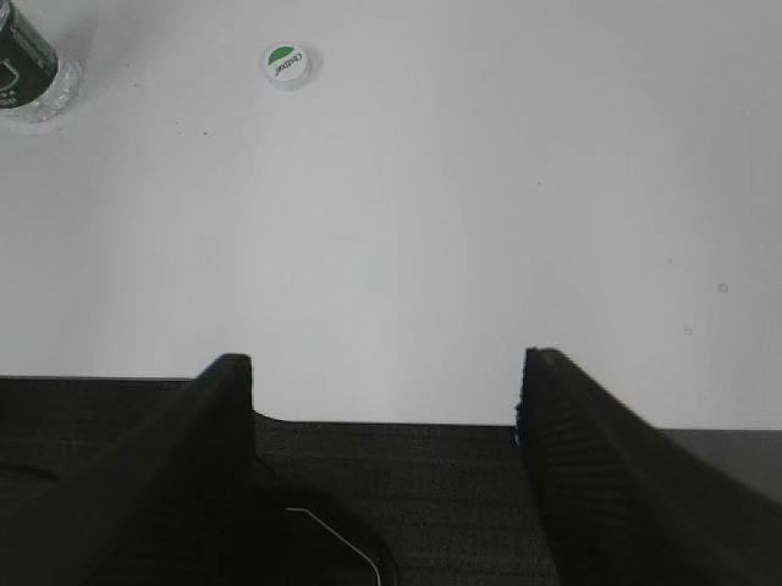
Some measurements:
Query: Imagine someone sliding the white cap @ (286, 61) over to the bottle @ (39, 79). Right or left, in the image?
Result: left
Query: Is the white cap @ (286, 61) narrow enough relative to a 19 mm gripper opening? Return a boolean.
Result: False
